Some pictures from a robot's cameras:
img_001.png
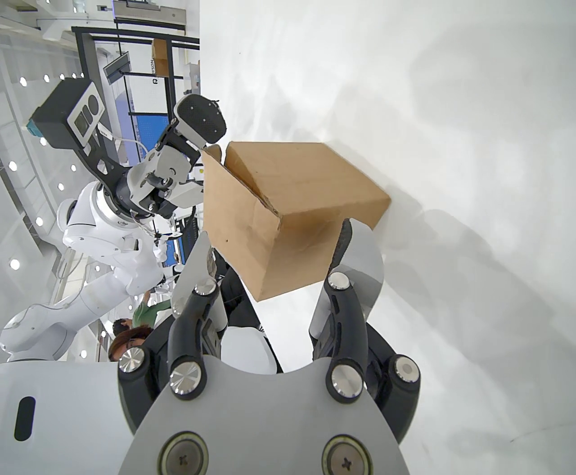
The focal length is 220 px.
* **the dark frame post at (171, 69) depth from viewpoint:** 40.8 inches
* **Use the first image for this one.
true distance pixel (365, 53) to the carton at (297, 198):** 4.1 inches
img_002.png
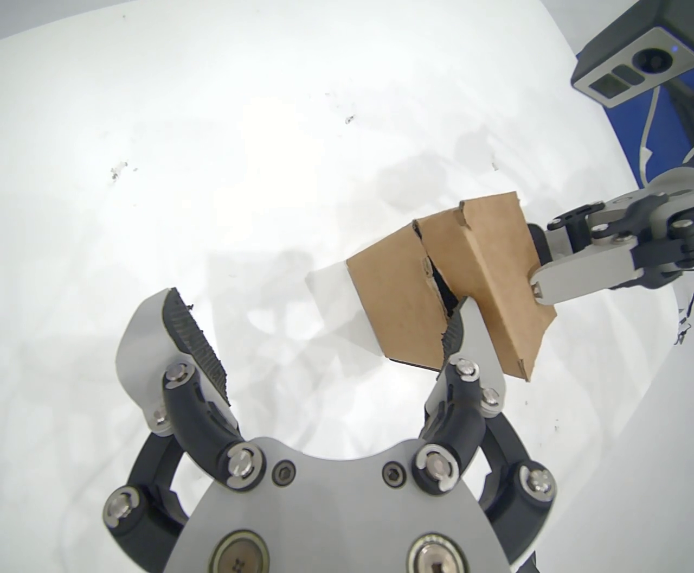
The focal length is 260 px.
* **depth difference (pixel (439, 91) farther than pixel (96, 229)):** 3.8 inches
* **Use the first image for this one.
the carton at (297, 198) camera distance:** 4.4 inches
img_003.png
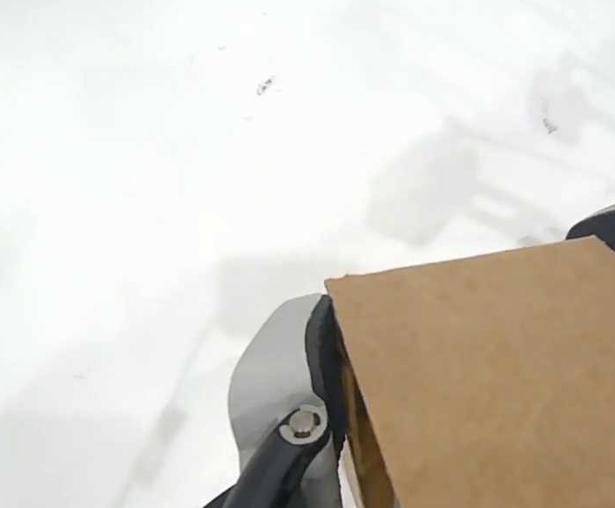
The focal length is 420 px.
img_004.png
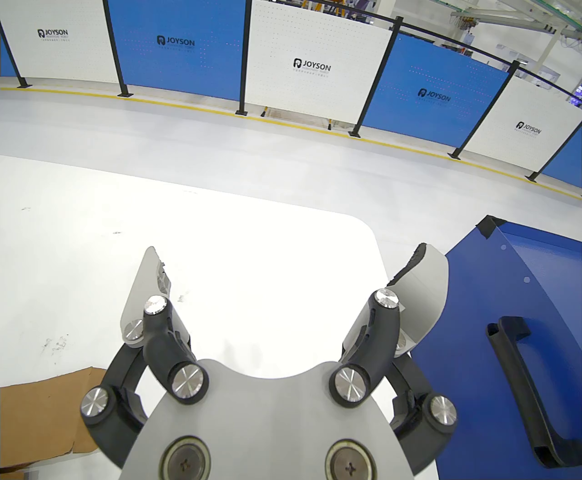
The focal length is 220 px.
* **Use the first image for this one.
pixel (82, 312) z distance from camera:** 19.1 inches
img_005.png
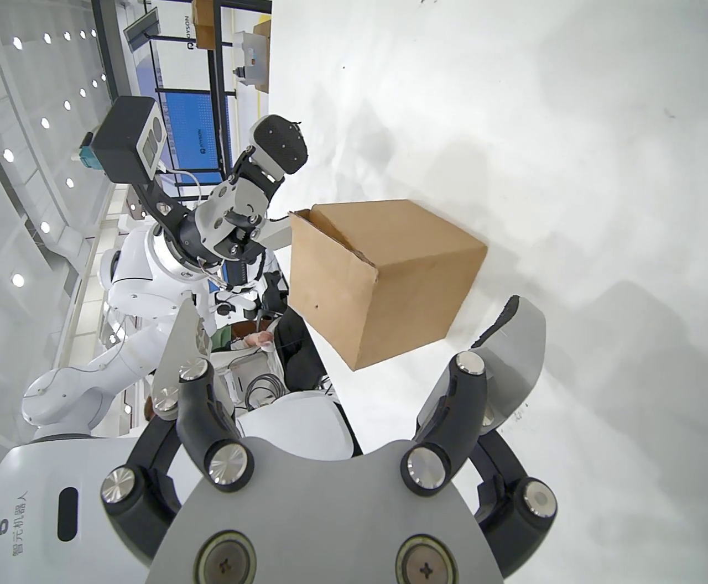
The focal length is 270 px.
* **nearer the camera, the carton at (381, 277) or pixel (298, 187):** the carton at (381, 277)
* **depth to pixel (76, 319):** 142.1 inches
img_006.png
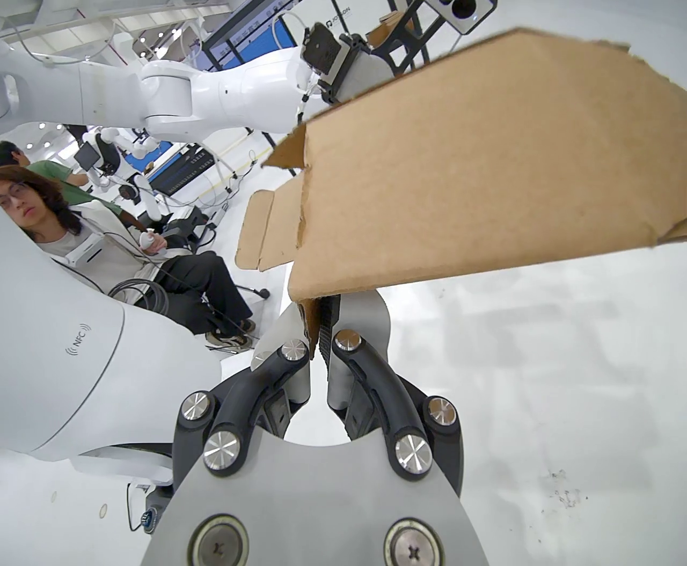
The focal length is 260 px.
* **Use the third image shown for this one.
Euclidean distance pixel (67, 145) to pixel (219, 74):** 3.1 inches
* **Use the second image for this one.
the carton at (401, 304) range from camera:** 6.3 inches
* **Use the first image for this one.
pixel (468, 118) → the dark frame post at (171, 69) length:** 53.3 inches
